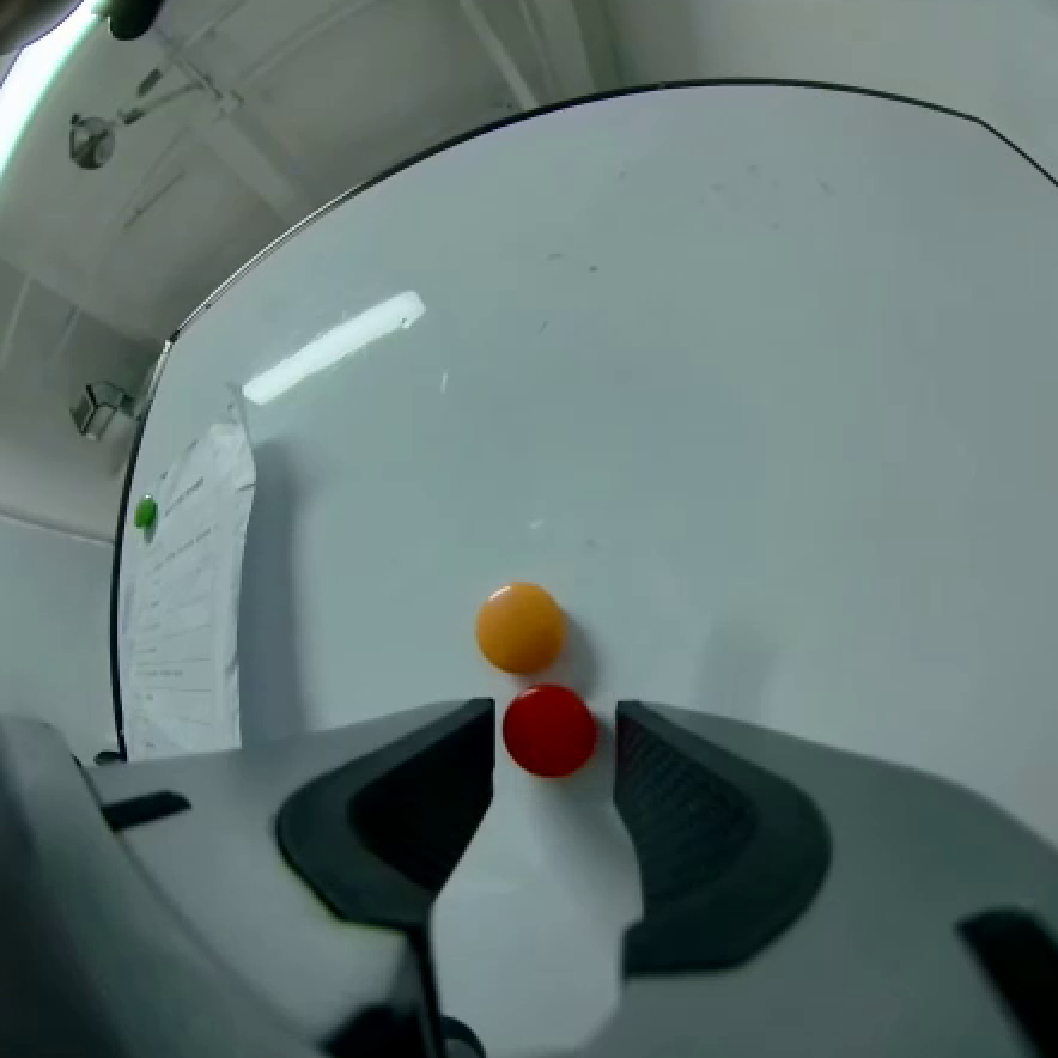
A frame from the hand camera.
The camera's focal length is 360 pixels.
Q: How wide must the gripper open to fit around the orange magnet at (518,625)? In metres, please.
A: 0.028 m
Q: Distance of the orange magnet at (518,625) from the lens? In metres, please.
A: 0.108 m
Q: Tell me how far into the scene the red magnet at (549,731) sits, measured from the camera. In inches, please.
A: 4.0 in
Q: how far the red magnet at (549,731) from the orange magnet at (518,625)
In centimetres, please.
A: 3.4 cm
